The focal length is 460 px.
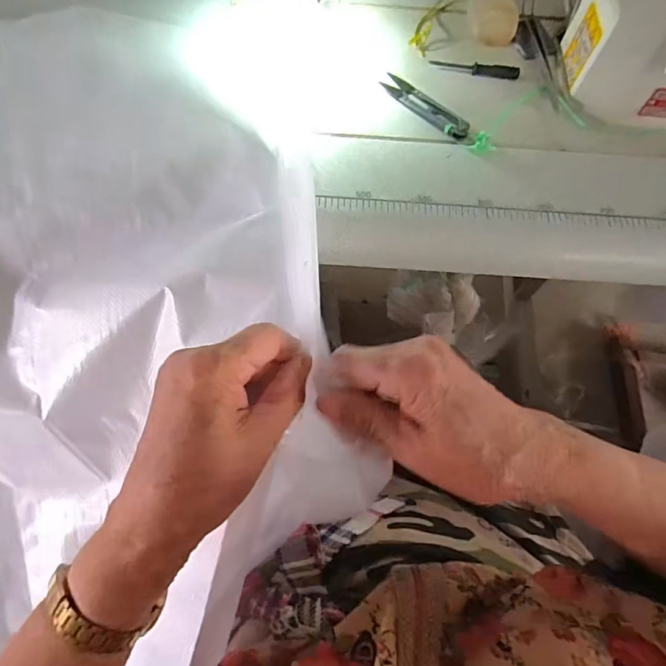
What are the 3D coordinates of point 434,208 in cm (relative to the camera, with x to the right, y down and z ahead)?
(8.2, -10.0, 36.5)

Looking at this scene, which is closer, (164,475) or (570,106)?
(164,475)

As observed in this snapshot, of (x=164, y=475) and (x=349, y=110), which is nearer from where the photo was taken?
(x=164, y=475)

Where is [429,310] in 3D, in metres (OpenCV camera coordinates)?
(0.112, -0.026, 0.532)

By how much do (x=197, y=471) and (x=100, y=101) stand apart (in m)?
0.308

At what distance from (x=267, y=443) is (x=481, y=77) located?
15.07 inches

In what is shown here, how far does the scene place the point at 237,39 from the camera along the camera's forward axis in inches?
15.98

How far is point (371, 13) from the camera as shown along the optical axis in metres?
0.446

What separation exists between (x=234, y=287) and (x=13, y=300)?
0.646 feet

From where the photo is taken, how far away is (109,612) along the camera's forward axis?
7.70 inches

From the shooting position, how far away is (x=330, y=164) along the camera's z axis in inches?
14.46

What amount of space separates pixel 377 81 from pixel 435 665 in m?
0.434

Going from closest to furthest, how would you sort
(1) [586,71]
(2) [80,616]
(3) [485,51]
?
(2) [80,616] < (1) [586,71] < (3) [485,51]

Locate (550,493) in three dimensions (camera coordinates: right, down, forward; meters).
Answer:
(0.106, 0.078, 0.223)

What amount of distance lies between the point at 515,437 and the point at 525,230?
0.683 ft

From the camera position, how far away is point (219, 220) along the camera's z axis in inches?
13.48

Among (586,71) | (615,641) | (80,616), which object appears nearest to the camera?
(80,616)

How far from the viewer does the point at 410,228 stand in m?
0.363

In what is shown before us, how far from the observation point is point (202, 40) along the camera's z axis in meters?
0.393

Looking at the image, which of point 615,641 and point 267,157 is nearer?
point 615,641

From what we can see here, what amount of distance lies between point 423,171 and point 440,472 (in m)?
0.255

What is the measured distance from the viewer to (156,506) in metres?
0.196

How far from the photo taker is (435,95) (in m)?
0.404
